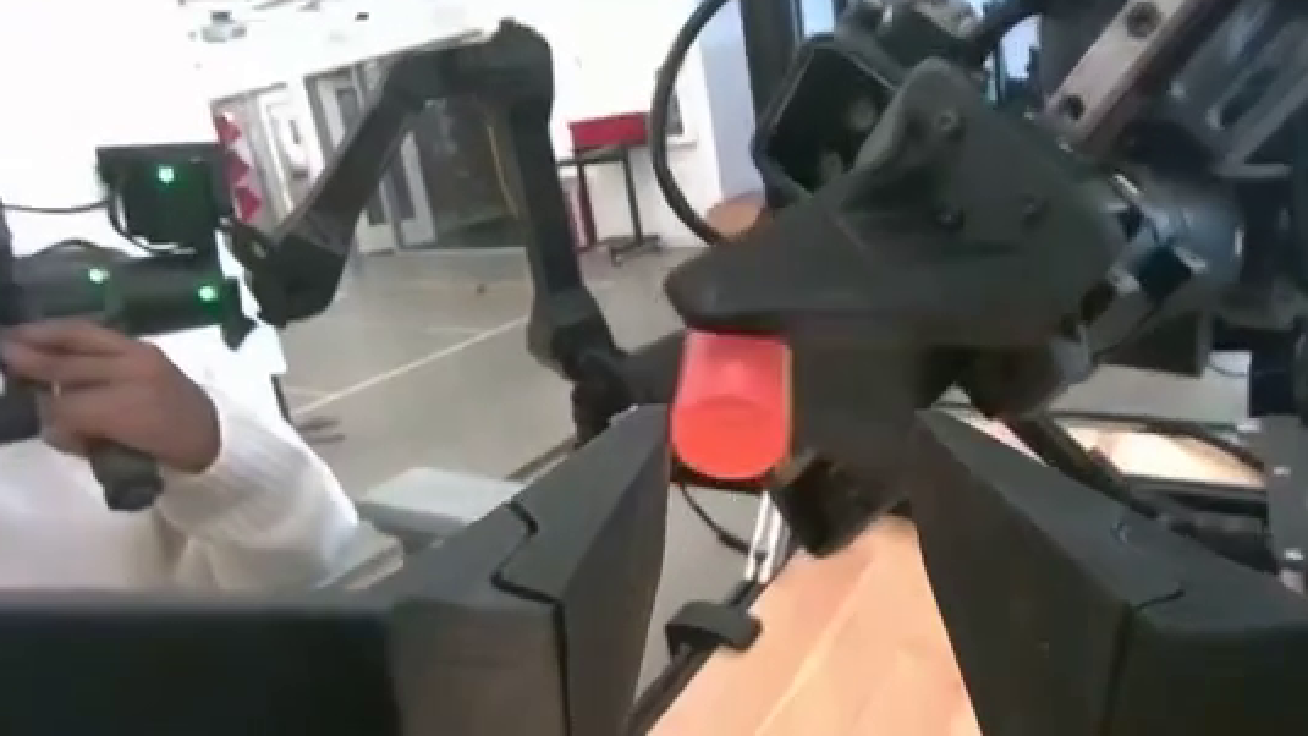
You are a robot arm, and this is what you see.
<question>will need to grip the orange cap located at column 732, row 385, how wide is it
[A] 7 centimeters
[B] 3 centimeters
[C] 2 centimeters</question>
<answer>[C] 2 centimeters</answer>
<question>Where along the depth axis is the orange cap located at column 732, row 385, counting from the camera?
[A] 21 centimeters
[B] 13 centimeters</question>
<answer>[B] 13 centimeters</answer>
